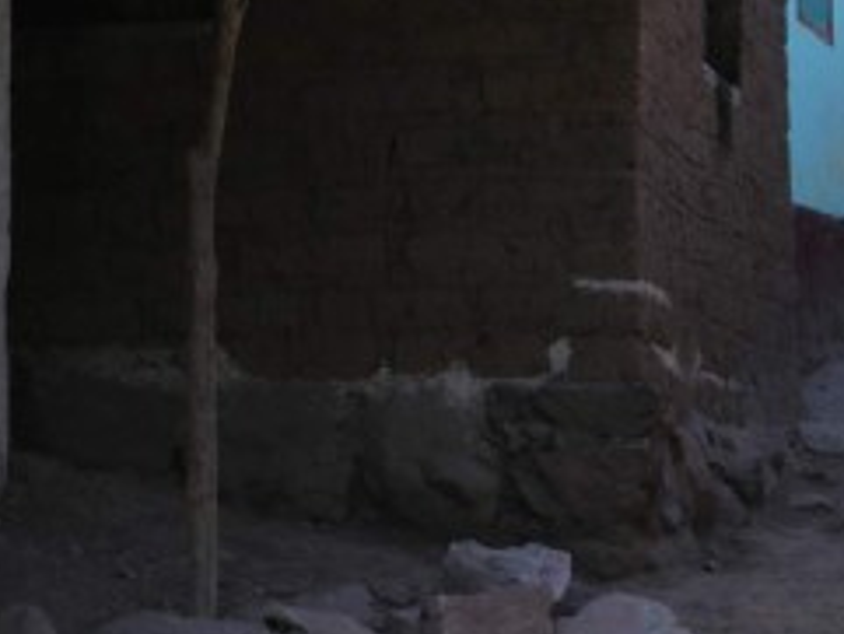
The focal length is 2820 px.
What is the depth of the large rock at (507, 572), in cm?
823.4
